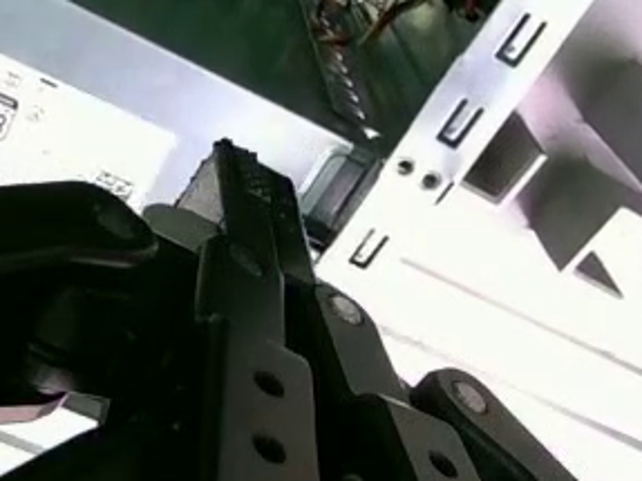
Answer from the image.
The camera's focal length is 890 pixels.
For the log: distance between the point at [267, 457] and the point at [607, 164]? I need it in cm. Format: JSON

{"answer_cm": 35}

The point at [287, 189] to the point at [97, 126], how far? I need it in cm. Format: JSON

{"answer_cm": 8}

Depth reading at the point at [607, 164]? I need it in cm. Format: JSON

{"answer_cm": 41}

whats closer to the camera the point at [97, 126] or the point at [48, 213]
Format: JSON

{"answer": "point at [48, 213]"}

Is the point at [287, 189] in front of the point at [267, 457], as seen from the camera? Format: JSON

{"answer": false}

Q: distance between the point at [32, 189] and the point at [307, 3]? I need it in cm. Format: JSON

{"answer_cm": 23}

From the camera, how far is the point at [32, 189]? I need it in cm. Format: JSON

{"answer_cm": 11}

